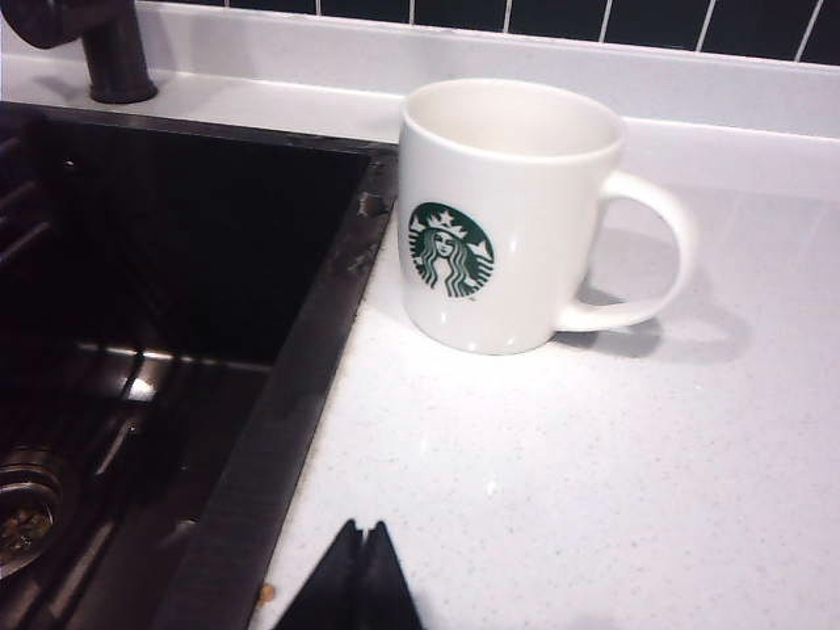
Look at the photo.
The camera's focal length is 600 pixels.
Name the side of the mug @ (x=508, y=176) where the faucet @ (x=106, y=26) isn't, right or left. Right
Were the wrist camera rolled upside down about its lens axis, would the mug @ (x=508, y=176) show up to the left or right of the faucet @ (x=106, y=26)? Left
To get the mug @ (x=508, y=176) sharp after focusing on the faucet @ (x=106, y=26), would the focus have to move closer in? Yes
